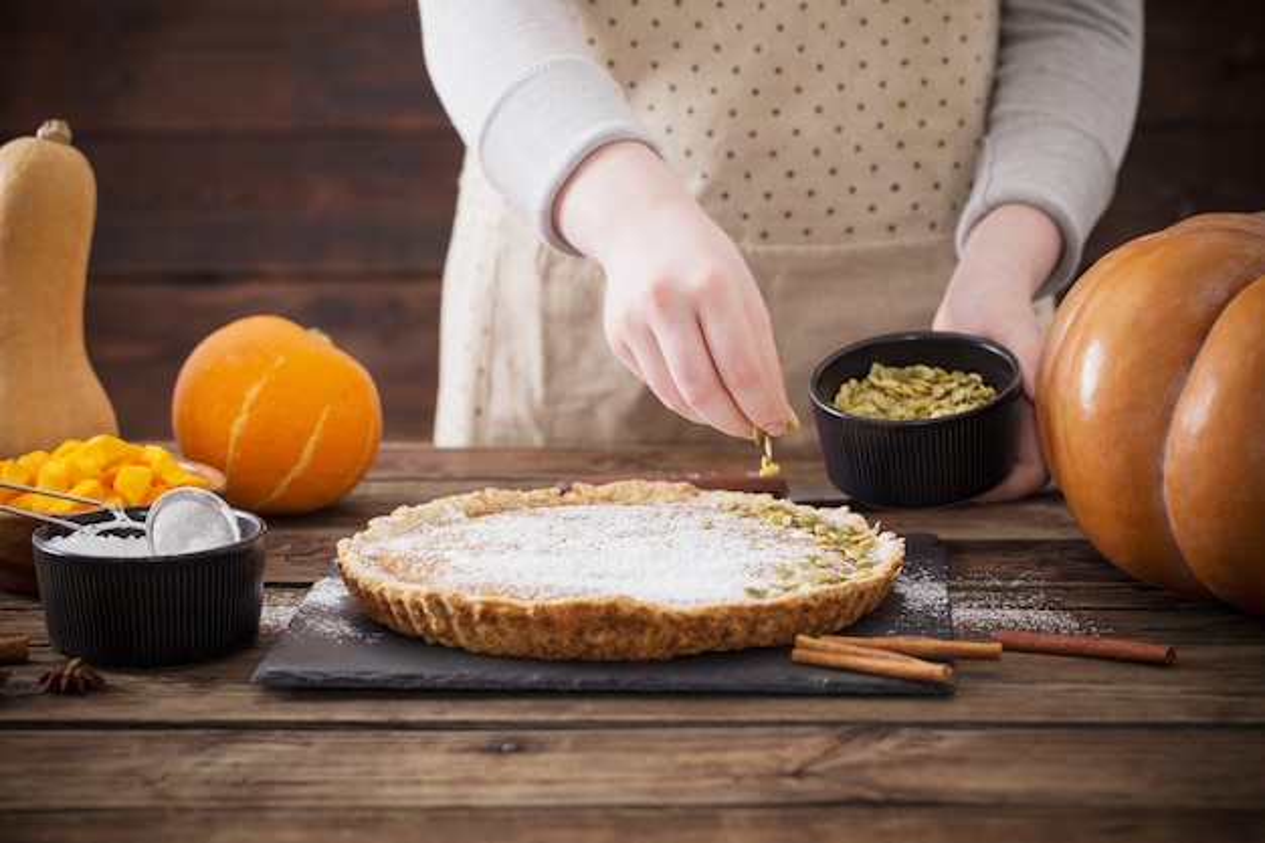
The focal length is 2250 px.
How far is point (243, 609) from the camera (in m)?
0.990
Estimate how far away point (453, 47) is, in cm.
128.5
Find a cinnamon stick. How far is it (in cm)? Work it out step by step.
Location: (1086, 645)
Endpoints: (993, 637), (1175, 656)
Size in the image = sqrt((1175 - 993)^2 + (656 - 637)^2) = 183 px
Real size ≈ 7.9 cm
Distance = focal length * real size / size in the image = 2250 * 7.9 / 183 = 97.1 cm
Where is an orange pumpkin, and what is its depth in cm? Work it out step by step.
Location: (277, 415)
Endpoints: (186, 360), (368, 467)
Size in the image = sqrt((368 - 186)^2 + (467 - 360)^2) = 211 px
Real size ≈ 11.4 cm
Distance = focal length * real size / size in the image = 2250 * 11.4 / 211 = 121.6 cm
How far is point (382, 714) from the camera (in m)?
0.916
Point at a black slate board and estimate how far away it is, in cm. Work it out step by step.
Location: (441, 668)
Endpoints: (259, 668), (950, 631)
Size in the image = sqrt((950 - 259)^2 + (668 - 631)^2) = 692 px
Real size ≈ 29.4 cm
Distance = focal length * real size / size in the image = 2250 * 29.4 / 692 = 95.6 cm
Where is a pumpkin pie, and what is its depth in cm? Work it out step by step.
Location: (617, 573)
Endpoints: (342, 573), (900, 569)
Size in the image = sqrt((900 - 342)^2 + (573 - 569)^2) = 558 px
Real size ≈ 25.2 cm
Distance = focal length * real size / size in the image = 2250 * 25.2 / 558 = 101.6 cm
